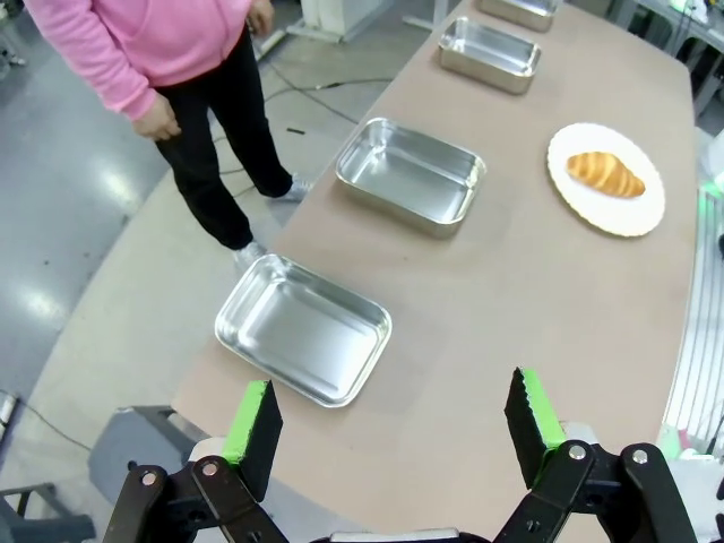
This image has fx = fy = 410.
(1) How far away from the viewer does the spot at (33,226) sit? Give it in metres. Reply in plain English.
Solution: The spot at (33,226) sits 1.718 m from the camera.
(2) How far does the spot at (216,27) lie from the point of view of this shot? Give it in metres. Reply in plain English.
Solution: Seen from the camera, the spot at (216,27) lies at a depth of 0.714 m.
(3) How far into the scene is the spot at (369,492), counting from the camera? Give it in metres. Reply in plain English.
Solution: The distance from the camera to the spot at (369,492) is 0.427 m.
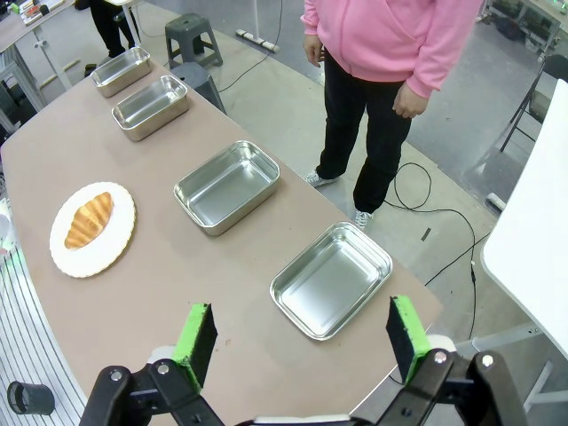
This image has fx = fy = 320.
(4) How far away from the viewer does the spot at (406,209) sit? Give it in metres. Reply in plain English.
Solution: The spot at (406,209) sits 1.653 m from the camera.
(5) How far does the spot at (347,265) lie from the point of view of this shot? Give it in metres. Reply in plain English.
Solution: Seen from the camera, the spot at (347,265) lies at a depth of 0.558 m.
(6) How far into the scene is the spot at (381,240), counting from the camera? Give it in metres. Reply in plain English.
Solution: The distance from the camera to the spot at (381,240) is 1.570 m.
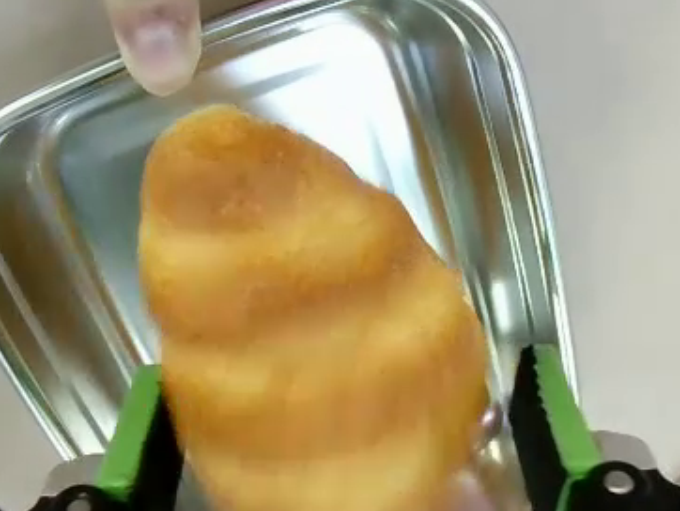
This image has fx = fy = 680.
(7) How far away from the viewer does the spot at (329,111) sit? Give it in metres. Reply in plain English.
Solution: The spot at (329,111) sits 0.184 m from the camera.
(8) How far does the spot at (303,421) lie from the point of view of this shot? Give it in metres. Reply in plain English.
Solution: Seen from the camera, the spot at (303,421) lies at a depth of 0.104 m.
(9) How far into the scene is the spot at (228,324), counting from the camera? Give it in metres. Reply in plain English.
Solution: The distance from the camera to the spot at (228,324) is 0.102 m.
